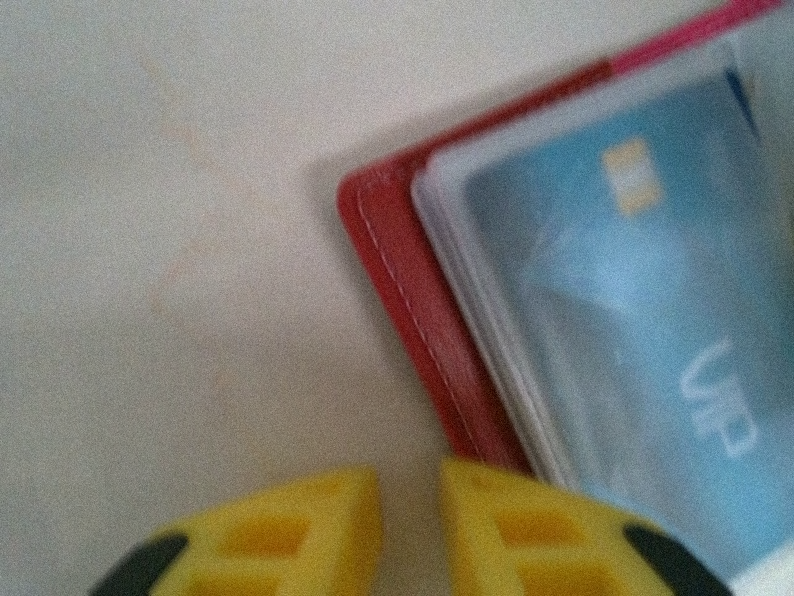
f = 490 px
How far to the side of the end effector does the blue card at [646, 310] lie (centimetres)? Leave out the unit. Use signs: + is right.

3.9

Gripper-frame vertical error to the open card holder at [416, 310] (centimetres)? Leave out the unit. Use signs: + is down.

-3.5

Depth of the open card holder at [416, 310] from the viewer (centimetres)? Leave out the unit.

8.0

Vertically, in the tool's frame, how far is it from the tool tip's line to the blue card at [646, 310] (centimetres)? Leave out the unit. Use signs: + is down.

-3.6

